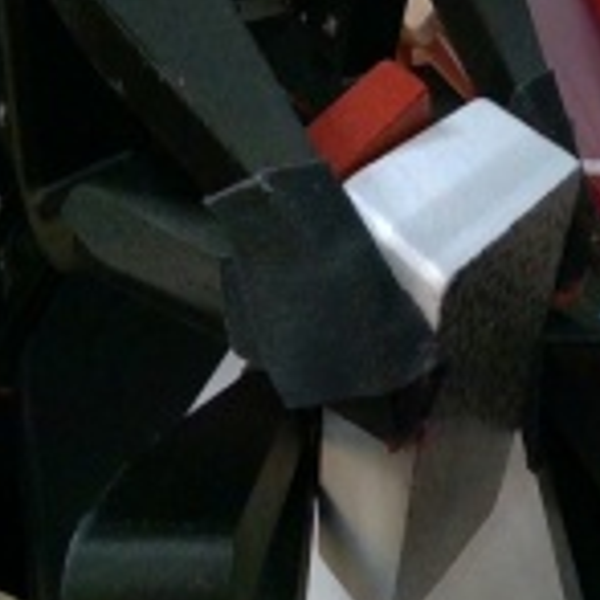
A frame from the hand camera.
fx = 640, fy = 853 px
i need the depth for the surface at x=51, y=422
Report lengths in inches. Approximately 22.7 in
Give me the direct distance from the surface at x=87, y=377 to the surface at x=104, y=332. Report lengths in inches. Approximately 1.2 in
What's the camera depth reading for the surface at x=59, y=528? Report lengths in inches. Approximately 20.5 in
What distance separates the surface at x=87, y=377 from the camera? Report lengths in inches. Approximately 22.1 in
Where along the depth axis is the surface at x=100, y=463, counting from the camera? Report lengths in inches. Approximately 20.1 in
